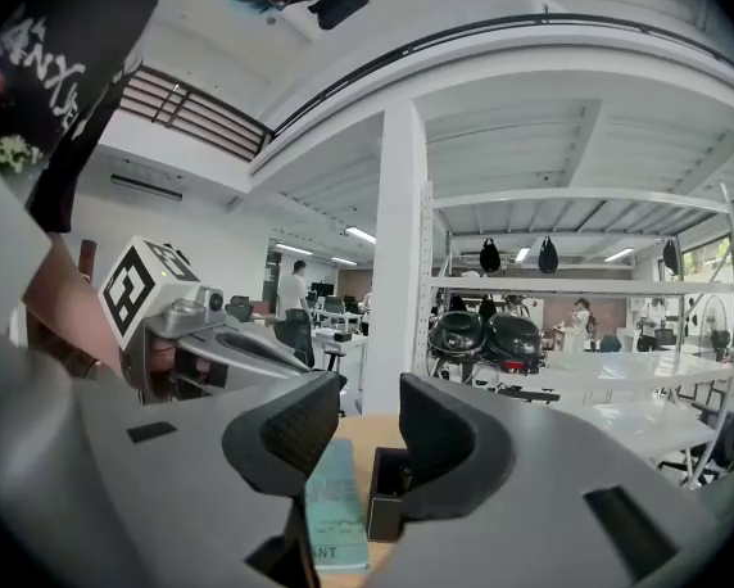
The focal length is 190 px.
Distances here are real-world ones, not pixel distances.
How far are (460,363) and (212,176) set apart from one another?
3.549 meters

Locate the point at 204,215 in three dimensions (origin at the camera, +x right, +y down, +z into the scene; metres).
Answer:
(-3.164, -1.503, 2.956)

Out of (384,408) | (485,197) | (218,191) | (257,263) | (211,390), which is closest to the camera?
(211,390)

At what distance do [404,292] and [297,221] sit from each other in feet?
13.056

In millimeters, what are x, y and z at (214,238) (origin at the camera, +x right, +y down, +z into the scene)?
(-3018, -1079, 3186)

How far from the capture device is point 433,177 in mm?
2160

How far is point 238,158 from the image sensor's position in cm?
230.0

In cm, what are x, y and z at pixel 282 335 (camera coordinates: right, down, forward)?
(-88.1, 44.3, 193.4)

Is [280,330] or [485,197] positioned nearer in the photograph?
[485,197]

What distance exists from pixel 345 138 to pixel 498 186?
2.006 meters

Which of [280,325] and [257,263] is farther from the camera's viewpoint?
[257,263]

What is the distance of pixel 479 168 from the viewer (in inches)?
71.05

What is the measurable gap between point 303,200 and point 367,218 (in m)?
1.310

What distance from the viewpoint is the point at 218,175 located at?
2.136m

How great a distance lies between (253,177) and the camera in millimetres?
2364

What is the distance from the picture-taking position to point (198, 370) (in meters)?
0.118

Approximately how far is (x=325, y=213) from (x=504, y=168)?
3182 mm

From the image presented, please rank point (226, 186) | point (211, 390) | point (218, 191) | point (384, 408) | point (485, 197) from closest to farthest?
1. point (211, 390)
2. point (485, 197)
3. point (384, 408)
4. point (226, 186)
5. point (218, 191)

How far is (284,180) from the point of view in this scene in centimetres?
212.8

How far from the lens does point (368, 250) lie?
14.970 feet

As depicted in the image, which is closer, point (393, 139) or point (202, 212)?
point (393, 139)

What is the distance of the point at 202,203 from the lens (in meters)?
2.871

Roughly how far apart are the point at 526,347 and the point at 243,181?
3.666 metres
